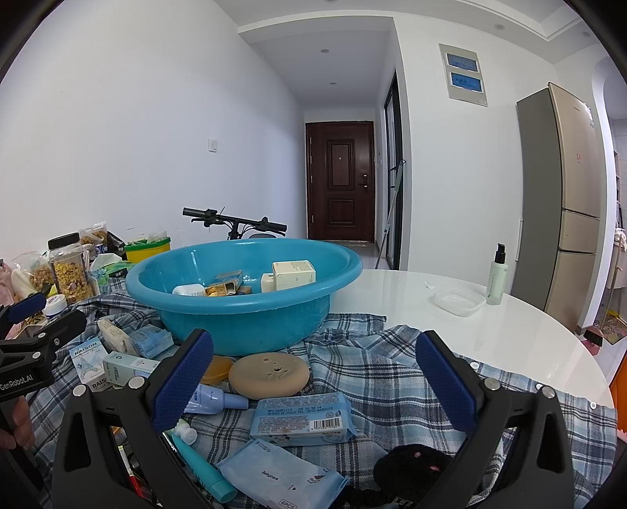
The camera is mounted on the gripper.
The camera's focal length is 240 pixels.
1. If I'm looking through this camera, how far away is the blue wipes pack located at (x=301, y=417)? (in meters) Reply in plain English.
The depth is 0.161 m.
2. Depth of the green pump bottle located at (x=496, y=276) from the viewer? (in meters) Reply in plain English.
Somewhere near 0.363 m.
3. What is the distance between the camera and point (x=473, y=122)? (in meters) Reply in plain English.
Roughly 1.198 m.
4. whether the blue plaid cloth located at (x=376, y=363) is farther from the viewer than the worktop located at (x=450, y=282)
no
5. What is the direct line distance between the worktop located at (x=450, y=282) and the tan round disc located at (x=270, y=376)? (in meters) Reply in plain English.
roughly 0.466 m
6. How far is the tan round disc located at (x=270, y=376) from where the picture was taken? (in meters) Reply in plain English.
Around 0.214 m.
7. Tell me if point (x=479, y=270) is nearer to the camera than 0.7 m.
no
